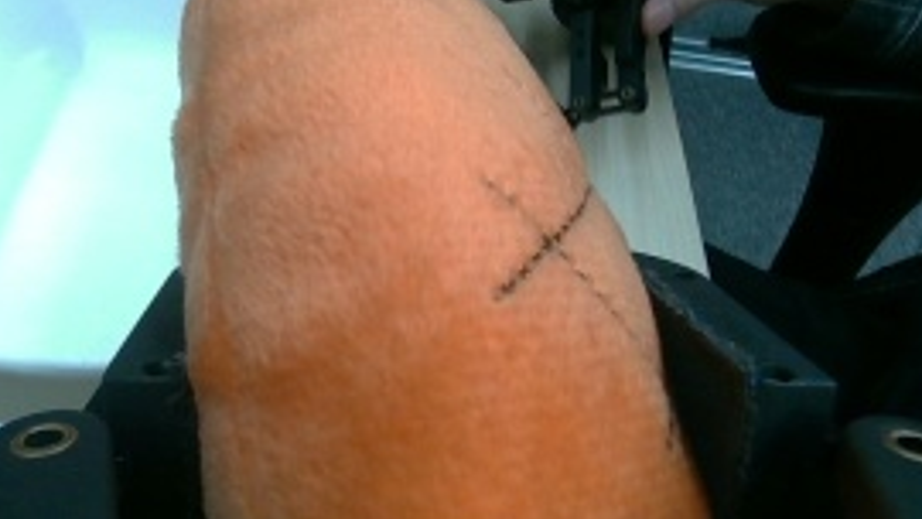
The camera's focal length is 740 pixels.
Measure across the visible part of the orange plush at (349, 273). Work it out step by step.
Real size: about 4.4 cm
Endpoints: (185, 295), (622, 239)
Size in the image = sqrt((622 - 185)^2 + (295 - 239)^2) = 441 px
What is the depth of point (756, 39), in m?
0.445
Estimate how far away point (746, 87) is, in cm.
144.7
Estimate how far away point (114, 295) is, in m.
0.318
